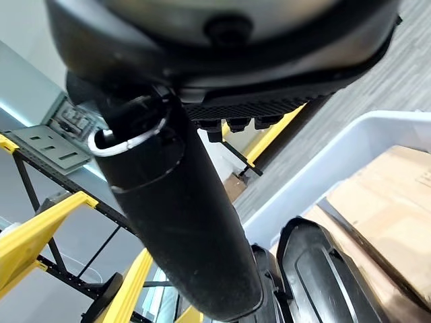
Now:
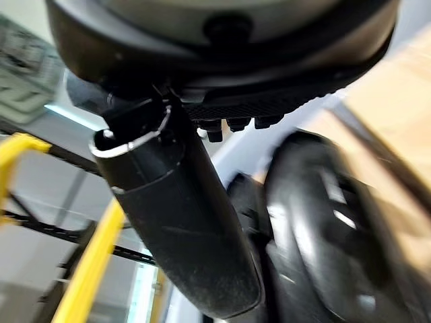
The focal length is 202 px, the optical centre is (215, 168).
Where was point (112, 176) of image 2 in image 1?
on the gripper
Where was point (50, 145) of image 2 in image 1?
[97, 202]
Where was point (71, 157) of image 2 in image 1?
[112, 213]
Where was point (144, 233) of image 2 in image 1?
on the gripper
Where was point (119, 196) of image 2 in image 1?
on the gripper
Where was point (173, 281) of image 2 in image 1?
on the gripper
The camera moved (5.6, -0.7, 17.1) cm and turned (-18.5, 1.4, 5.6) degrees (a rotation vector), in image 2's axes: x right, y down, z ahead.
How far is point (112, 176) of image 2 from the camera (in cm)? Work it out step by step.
In image 1: it moves with the camera, so can't triangulate
Depth by eye ≈ 6.2 cm
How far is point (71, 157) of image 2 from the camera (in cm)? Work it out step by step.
In image 1: (112, 213)
Lens distortion: small
Without the rotation = (112, 213) rotated by (18.5, -1.4, -5.6) degrees = (110, 157)
Parallax in x = 110 - 71 = 39 px
Pixels from centre = 110 - 215 = -105 px
Depth = (focal length × move right - pixels from centre × move ahead) / parallax = (202 × 5.6 - (-105) × 17.1) / 39 = (1131.2 - (-1795.5)) / 39 = 2926.7 / 39 = 75.0 cm
